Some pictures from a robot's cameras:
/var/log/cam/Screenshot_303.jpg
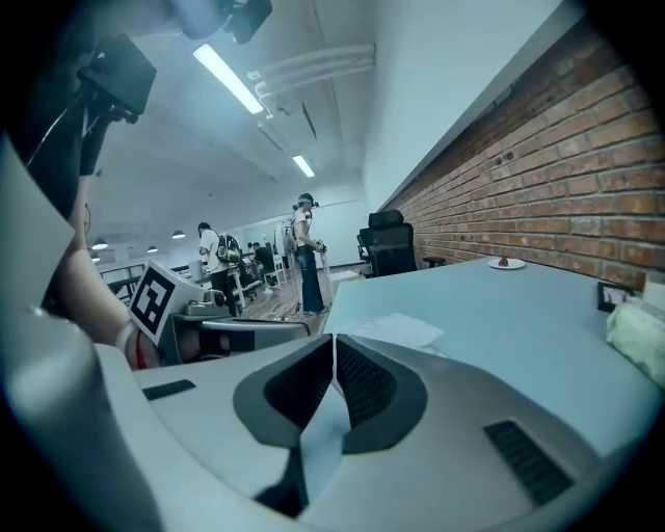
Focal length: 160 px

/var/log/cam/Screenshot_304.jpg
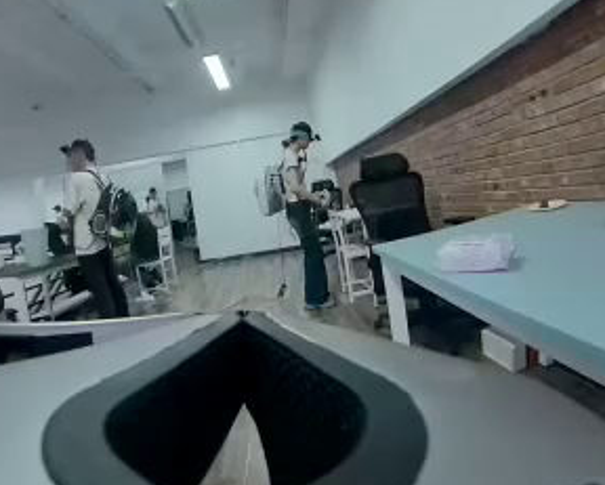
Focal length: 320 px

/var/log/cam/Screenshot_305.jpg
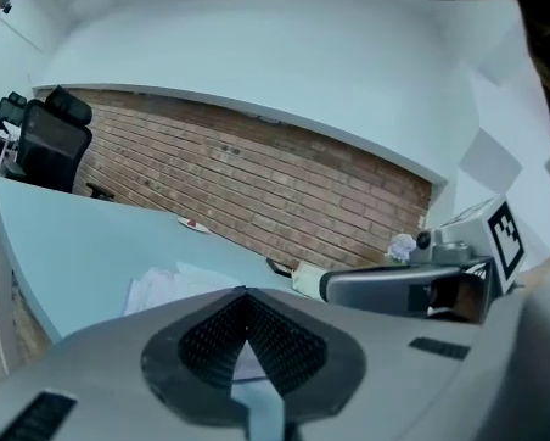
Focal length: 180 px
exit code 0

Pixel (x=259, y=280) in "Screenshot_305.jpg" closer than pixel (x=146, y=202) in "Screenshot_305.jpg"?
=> Yep
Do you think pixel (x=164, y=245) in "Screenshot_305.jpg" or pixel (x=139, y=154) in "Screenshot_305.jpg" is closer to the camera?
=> Pixel (x=164, y=245) in "Screenshot_305.jpg"
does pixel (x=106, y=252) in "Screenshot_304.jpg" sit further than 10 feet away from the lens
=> Nope
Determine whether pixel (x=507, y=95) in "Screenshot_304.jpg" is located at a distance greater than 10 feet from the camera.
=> Nope
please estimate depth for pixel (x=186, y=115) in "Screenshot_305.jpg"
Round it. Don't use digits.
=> Three feet
